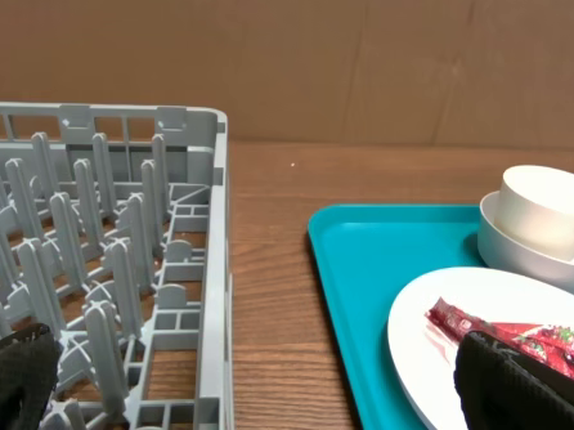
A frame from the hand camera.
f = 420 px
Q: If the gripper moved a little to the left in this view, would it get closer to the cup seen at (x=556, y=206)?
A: No
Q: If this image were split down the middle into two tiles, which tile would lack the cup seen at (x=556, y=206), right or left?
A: Left
